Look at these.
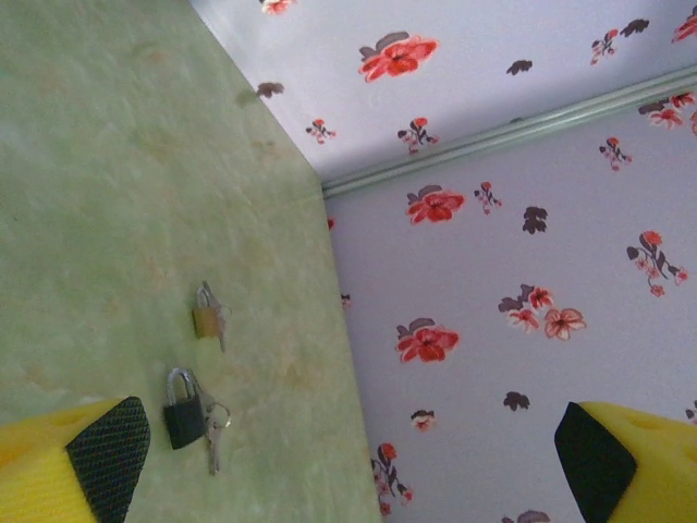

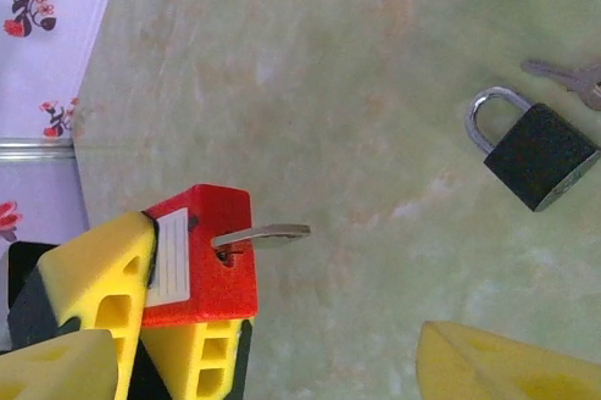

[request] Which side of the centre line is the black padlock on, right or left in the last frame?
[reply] right
